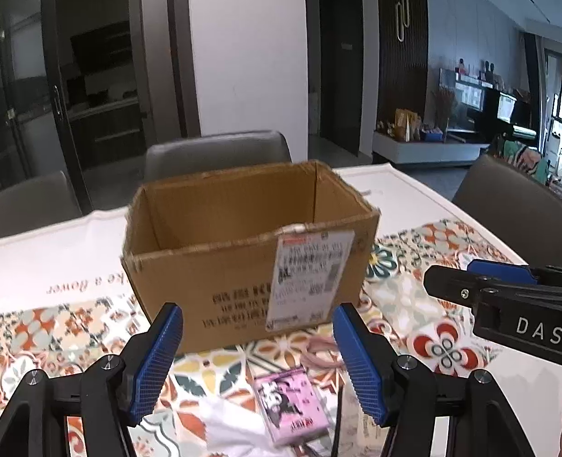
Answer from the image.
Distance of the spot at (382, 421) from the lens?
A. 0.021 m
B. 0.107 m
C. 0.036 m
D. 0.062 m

D. 0.062 m

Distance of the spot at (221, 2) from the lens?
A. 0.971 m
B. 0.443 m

A. 0.971 m

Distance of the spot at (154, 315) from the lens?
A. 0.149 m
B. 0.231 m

B. 0.231 m

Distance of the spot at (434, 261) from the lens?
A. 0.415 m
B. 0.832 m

A. 0.415 m

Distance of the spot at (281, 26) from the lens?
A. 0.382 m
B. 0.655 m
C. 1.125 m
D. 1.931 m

C. 1.125 m

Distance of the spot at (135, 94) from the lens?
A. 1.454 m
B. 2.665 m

B. 2.665 m

